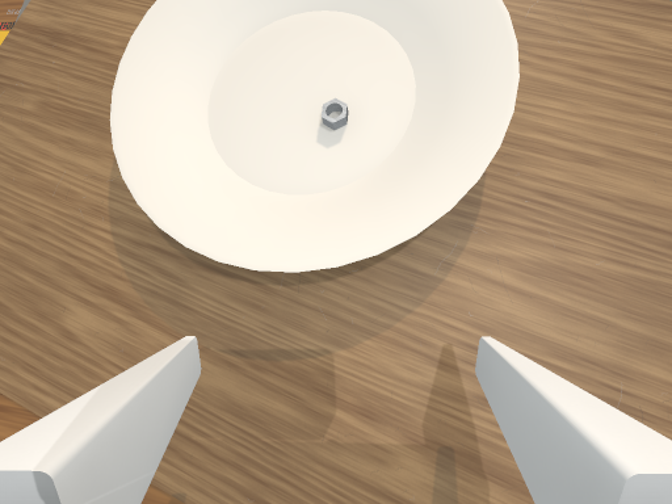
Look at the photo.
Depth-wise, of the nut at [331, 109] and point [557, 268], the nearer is point [557, 268].
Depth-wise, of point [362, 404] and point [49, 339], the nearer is point [362, 404].
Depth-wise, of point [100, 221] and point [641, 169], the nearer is point [641, 169].
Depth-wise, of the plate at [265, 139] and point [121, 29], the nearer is the plate at [265, 139].
